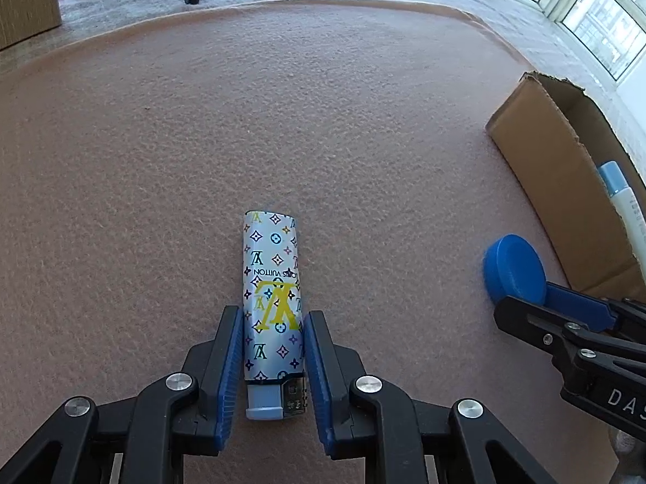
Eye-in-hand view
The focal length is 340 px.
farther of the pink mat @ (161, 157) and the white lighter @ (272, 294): the pink mat
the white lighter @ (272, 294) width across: 0.8 inches
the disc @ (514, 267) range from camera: 6.0 inches
